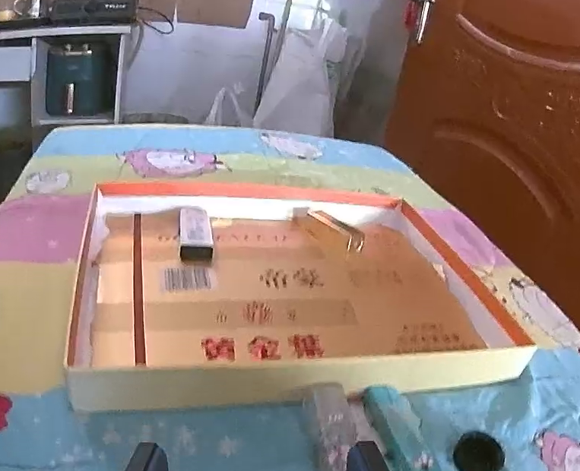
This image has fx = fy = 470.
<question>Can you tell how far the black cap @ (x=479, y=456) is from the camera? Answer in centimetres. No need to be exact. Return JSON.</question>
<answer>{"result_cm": 23}</answer>
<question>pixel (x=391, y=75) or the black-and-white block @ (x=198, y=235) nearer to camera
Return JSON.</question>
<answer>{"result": "black-and-white block @ (x=198, y=235)"}</answer>
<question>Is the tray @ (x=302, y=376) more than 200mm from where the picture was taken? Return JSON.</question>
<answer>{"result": true}</answer>
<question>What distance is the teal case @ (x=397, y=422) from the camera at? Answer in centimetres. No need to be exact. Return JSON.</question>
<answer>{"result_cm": 24}</answer>
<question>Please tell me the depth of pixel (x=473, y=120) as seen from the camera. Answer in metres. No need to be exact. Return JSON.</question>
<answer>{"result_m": 0.92}</answer>
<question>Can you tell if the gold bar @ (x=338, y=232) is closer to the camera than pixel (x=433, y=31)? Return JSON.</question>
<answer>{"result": true}</answer>
